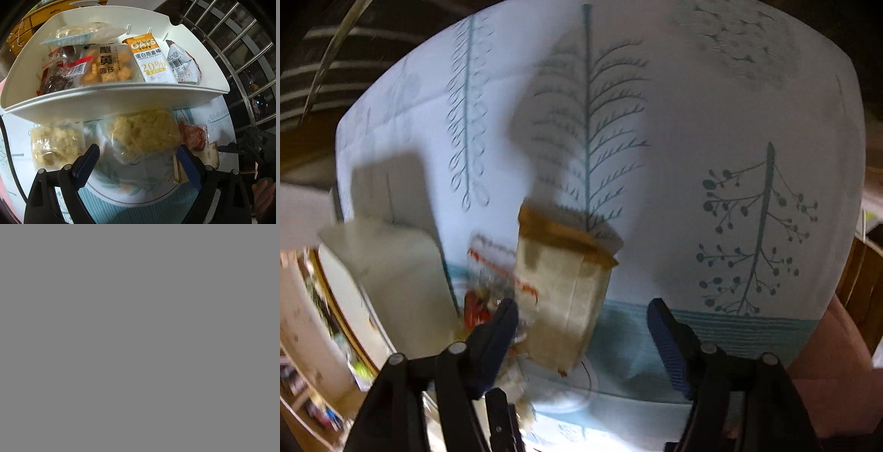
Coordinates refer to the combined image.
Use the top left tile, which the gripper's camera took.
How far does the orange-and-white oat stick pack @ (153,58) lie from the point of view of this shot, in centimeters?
Approximately 13.5 cm
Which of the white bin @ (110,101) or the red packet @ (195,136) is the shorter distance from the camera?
The white bin
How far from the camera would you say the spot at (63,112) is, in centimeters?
Approximately 8.0 cm
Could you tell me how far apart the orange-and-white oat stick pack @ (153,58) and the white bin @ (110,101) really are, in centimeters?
Approximately 9.8 cm
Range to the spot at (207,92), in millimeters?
Approximately 107 mm
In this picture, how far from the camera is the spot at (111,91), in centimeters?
Approximately 6.7 cm
